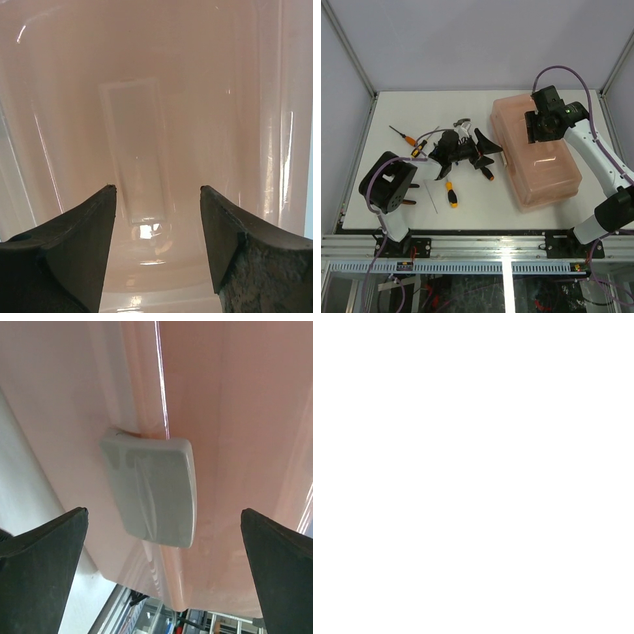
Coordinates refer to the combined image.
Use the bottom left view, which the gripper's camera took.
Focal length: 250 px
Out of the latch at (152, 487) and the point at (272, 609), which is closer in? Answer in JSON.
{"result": "point at (272, 609)"}
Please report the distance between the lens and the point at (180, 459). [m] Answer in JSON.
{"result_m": 0.137}
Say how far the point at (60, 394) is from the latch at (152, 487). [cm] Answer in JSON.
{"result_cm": 7.6}
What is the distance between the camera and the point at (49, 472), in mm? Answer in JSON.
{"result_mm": 211}
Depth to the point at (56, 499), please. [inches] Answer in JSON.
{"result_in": 9.6}
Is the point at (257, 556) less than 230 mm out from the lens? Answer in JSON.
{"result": true}
